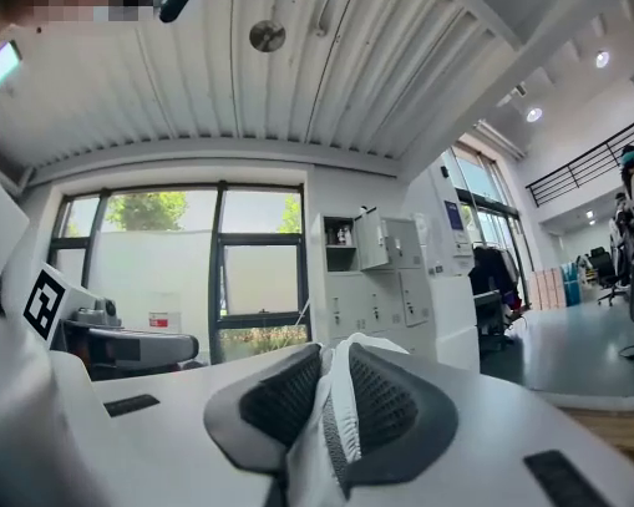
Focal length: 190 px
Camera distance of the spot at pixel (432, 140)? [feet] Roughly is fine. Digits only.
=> 6
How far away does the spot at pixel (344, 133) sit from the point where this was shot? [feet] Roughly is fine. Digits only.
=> 7
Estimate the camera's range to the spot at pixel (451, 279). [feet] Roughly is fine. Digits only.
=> 5
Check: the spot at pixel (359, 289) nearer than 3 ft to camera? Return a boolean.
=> false
